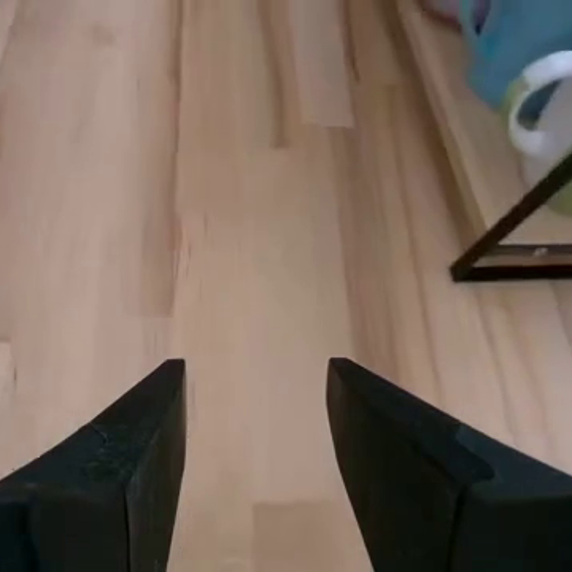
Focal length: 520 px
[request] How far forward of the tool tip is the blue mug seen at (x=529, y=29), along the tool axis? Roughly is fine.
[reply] 25 centimeters
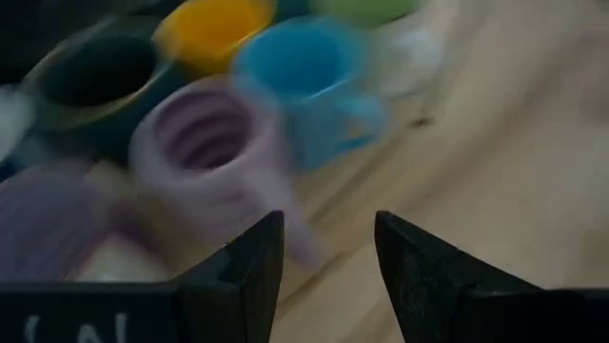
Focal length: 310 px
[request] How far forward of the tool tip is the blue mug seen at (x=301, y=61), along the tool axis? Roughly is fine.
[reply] 17 centimeters
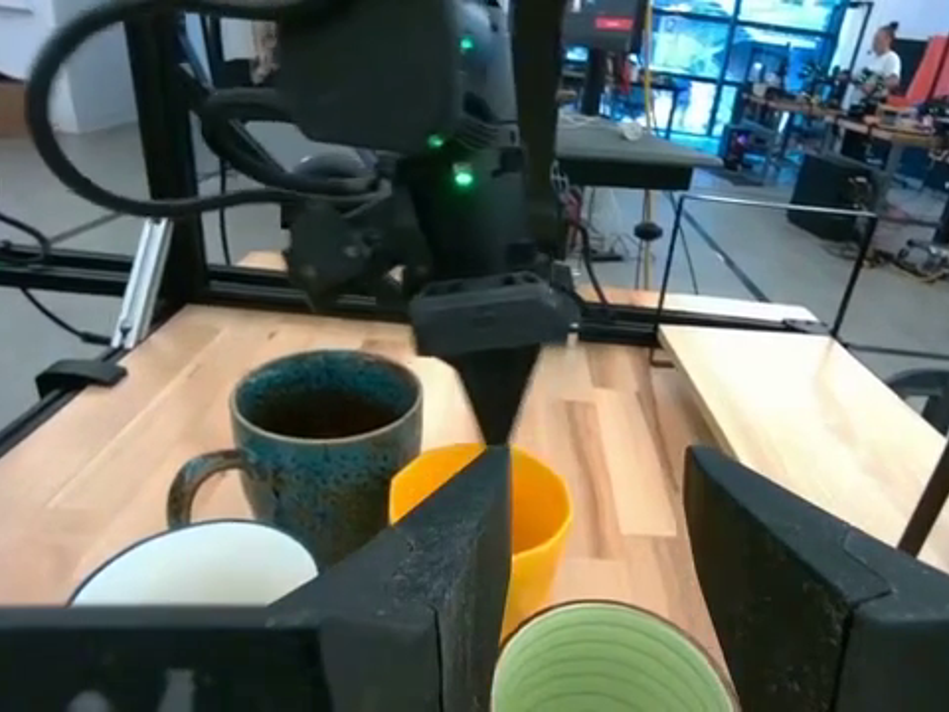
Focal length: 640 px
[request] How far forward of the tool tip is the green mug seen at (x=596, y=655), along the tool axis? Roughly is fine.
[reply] 10 centimeters
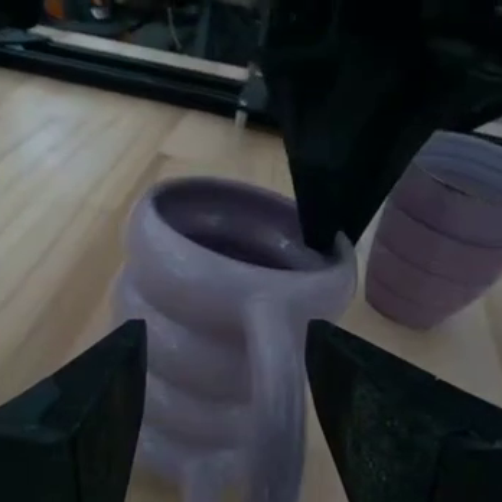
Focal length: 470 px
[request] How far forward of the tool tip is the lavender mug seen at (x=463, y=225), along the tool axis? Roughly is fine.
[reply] 14 centimeters
